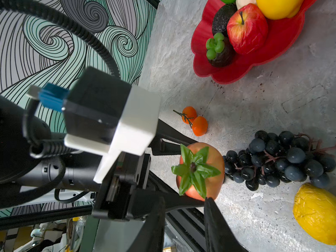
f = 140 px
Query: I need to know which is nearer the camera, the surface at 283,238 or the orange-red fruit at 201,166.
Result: It's the orange-red fruit at 201,166.
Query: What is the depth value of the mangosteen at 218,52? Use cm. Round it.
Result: It's roughly 28 centimeters from the lens.
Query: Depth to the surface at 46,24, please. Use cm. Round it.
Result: 56 centimeters, roughly.
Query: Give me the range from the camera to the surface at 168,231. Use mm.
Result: 365 millimeters, roughly.
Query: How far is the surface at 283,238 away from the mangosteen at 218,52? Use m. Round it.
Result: Best guess: 0.32 meters.
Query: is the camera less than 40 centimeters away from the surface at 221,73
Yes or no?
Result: yes
